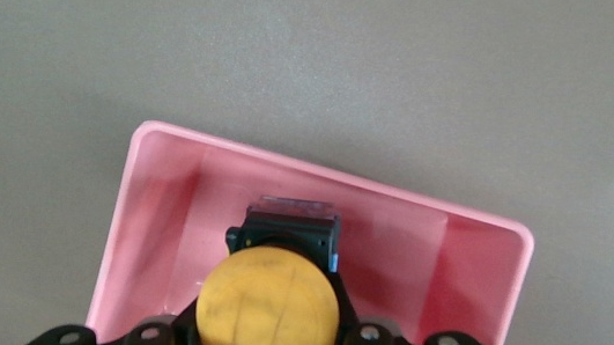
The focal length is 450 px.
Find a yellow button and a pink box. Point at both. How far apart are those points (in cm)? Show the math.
Yellow button: pixel (267, 305), depth ≈ 11.8 cm
Pink box: pixel (429, 264), depth ≈ 22.1 cm
Offset across the image ≈ 7.3 cm
Depth offset = 22.1 − 11.8 = 10.3 cm
Straight-line distance = √(offset across the image² + depth offset²) = √(7.3² + 10.3²) = 12.6 cm
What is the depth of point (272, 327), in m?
0.117
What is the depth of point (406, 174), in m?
0.223
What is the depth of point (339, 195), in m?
0.221
